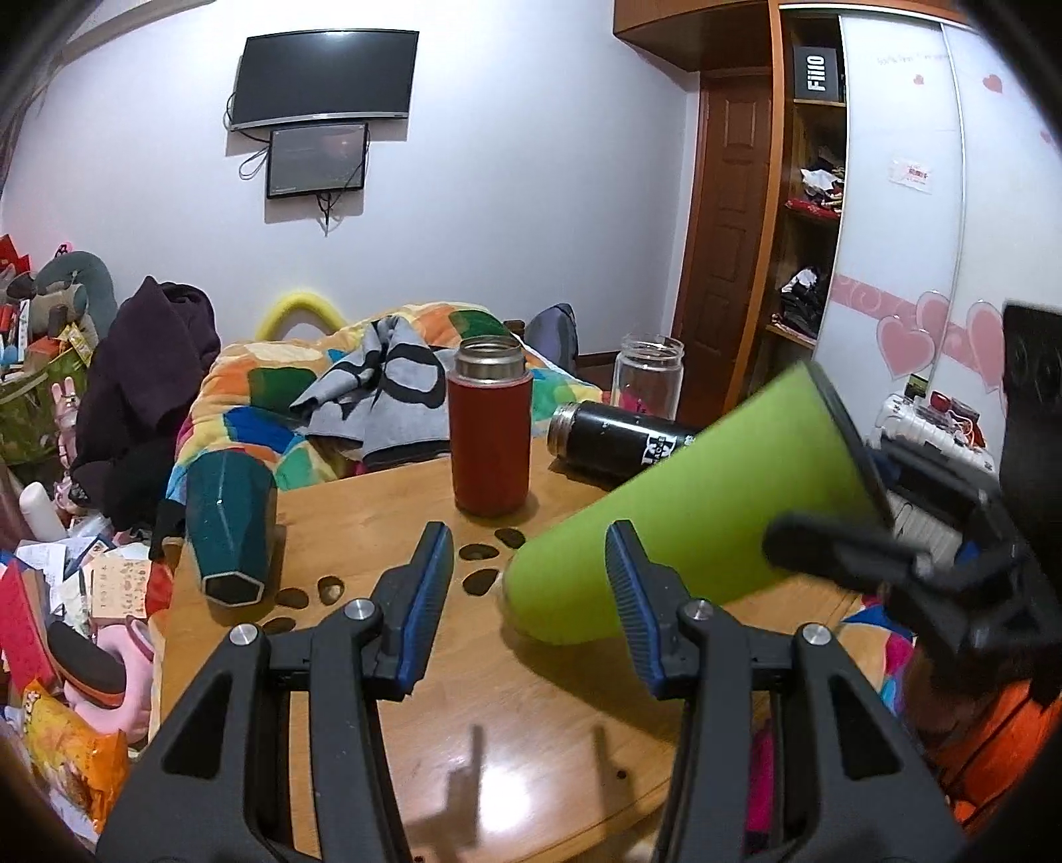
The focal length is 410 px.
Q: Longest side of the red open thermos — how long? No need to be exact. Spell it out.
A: fourteen centimetres
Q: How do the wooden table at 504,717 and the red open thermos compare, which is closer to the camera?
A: the wooden table
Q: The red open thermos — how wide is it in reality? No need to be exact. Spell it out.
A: six centimetres
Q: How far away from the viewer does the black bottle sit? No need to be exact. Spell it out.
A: thirty-four centimetres
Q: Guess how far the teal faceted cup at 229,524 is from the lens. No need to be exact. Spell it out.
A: nineteen centimetres
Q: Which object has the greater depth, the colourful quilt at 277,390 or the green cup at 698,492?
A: the colourful quilt
